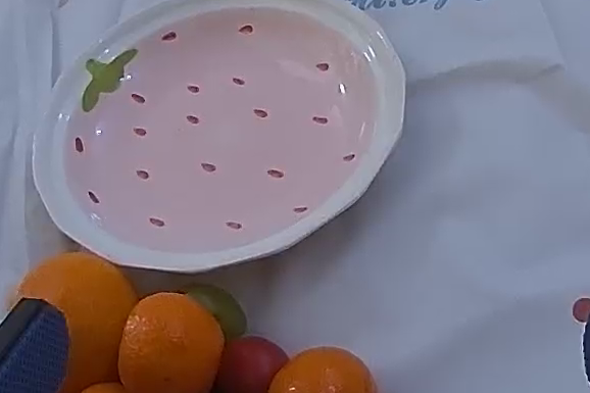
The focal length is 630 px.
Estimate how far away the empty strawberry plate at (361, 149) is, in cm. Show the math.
True size ≈ 19.7 cm
Edges: (38, 188), (401, 67)
Size in pixels = √((401 − 38)² + (188 − 67)²) = 383 px
Distance from the camera = focal length × true size ÷ size in pixels = 630 × 19.7 ÷ 383 = 32.4 cm
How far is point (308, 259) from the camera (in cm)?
27.7
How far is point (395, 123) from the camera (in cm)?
29.9
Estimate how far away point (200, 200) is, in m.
0.313
